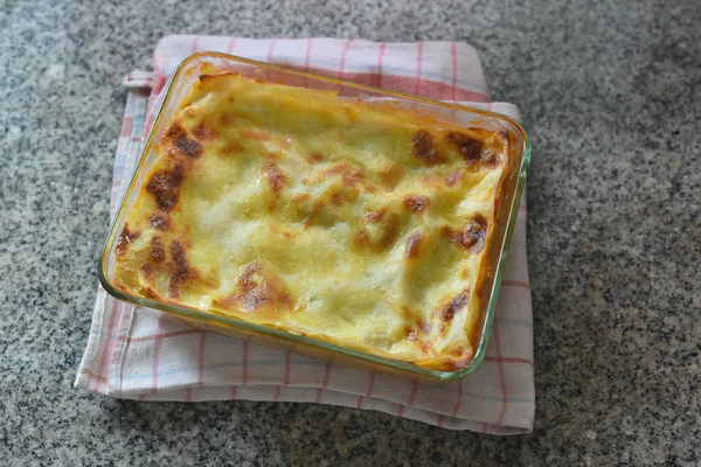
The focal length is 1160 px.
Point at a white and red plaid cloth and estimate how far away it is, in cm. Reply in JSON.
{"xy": [275, 371], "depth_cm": 74.5}
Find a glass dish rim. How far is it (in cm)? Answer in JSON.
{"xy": [290, 335], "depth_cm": 68.0}
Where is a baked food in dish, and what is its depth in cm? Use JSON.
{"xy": [320, 217], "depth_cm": 75.0}
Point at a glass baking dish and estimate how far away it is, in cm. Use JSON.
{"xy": [344, 90], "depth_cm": 79.0}
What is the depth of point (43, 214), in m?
0.821
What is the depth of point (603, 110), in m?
0.872
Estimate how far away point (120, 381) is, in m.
0.746
